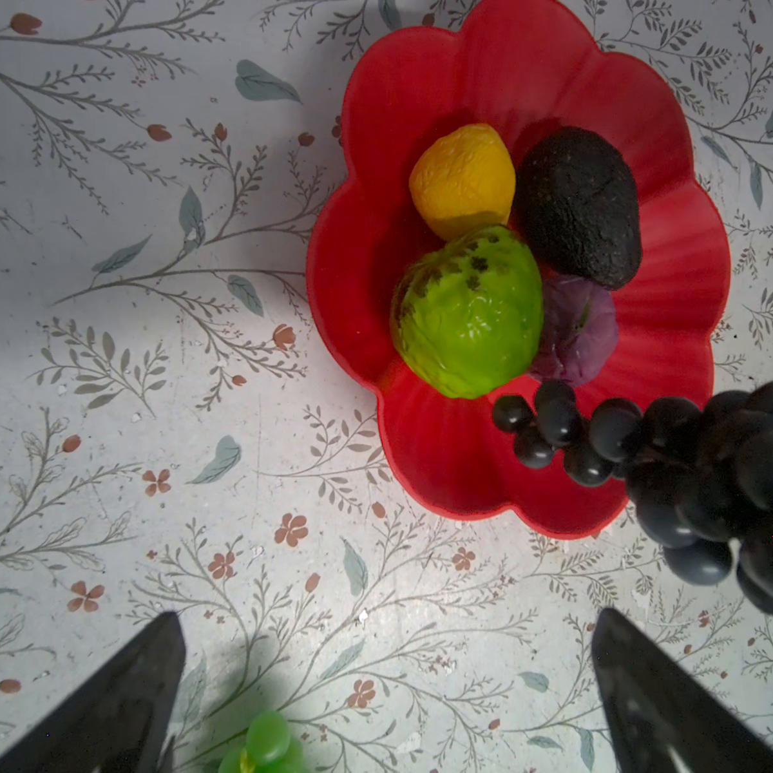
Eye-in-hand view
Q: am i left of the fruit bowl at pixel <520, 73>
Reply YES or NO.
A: YES
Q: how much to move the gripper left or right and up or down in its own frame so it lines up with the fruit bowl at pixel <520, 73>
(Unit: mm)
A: Right: 76 mm, up: 124 mm
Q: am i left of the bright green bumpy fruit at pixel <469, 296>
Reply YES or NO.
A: YES
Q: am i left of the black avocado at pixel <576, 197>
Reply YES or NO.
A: YES
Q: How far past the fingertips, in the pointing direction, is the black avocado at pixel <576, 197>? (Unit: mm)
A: Roughly 180 mm
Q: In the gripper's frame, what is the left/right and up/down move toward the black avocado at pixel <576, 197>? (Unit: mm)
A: Right: 102 mm, up: 69 mm
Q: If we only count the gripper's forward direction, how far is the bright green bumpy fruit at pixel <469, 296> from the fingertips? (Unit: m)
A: Roughly 0.118 m
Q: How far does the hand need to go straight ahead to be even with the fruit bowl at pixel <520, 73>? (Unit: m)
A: Roughly 0.218 m
